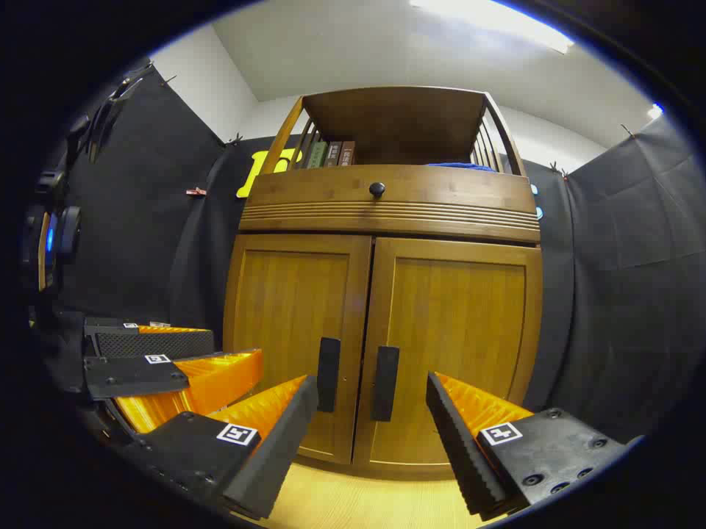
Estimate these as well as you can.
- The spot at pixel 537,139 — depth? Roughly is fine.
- about 1018 millimeters
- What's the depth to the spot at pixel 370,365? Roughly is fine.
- about 316 millimeters
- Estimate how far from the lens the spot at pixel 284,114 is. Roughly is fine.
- about 1441 millimeters
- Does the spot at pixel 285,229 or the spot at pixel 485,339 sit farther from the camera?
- the spot at pixel 285,229
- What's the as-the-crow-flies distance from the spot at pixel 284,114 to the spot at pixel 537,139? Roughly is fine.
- about 1881 millimeters
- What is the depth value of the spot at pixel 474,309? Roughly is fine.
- about 299 millimeters
